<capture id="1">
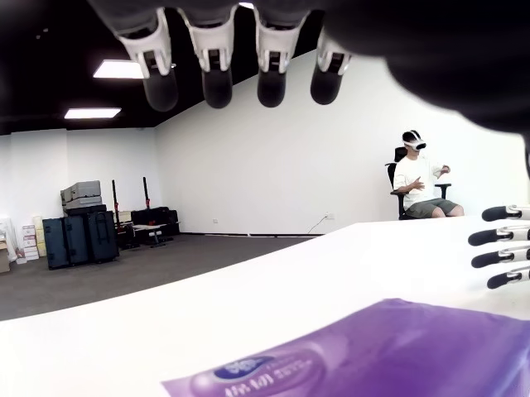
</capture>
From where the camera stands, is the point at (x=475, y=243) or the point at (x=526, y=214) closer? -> the point at (x=526, y=214)
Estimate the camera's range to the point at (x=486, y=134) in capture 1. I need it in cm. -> 300.2cm
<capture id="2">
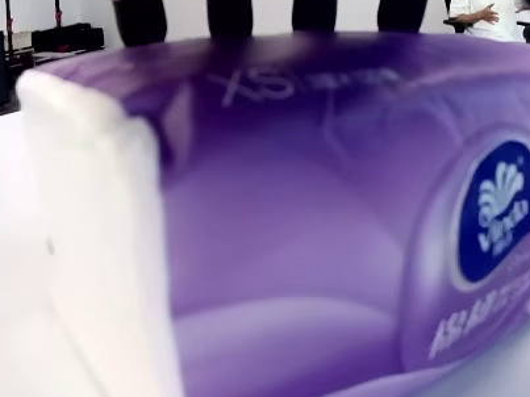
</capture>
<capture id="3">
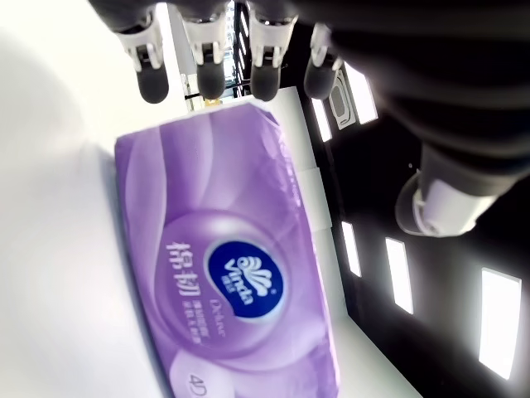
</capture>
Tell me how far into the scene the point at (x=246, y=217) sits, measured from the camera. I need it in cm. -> 11.9cm
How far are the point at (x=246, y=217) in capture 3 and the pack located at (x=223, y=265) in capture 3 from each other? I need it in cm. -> 1.8cm
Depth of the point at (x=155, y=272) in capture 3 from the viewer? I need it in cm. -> 11.4cm
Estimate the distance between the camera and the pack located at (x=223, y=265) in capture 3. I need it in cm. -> 11.5cm
